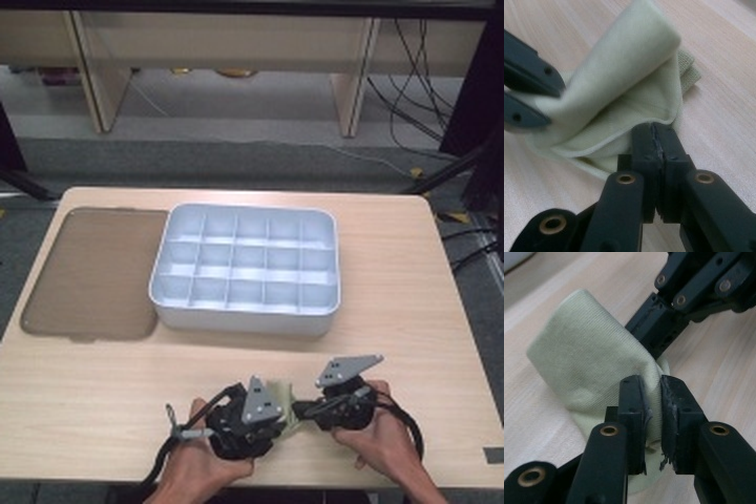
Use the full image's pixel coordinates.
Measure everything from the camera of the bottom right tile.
distance from the spot at pixel (544, 287) to the spot at pixel (559, 451)?
Options: 5.3 in | 2.8 in | 0.8 in | 1.5 in
5.3 in

If I drew a straight line from the spot at pixel (716, 284) to the cloth seen at (593, 357), how long would it be?
Options: 2.5 in | 6.9 in | 11.6 in | 4.2 in
2.5 in

the cloth seen at (593, 357) further than 7.9 in from cam
Options: Yes | No
No

